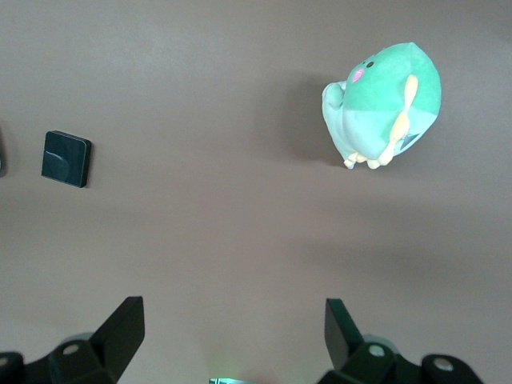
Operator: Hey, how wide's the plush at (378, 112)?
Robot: approximately 110mm
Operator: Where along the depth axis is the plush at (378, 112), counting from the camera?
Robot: approximately 334mm
